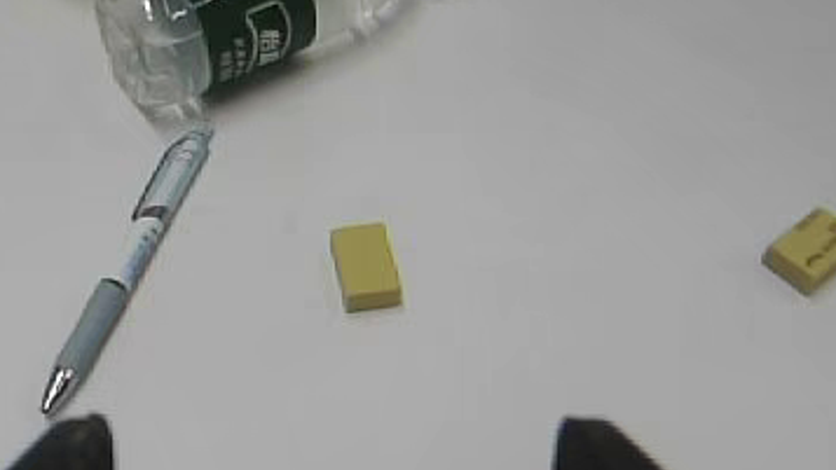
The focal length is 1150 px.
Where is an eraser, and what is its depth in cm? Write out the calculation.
Position in the image: (806, 256)
Opposite edges: (794, 227), (834, 272)
Span in pixels = √((834 − 794)² + (272 − 227)²) = 60 px
Actual span ≈ 2.2 cm
Depth = focal length × actual span ÷ span in pixels = 1150 × 2.2 ÷ 60 = 42.2 cm
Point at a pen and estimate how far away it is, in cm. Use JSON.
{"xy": [181, 162], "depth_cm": 47.1}
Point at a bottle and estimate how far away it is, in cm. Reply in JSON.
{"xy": [223, 10], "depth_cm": 46.8}
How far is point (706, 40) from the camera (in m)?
0.530
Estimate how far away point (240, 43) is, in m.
0.475
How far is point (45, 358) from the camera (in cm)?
41.2
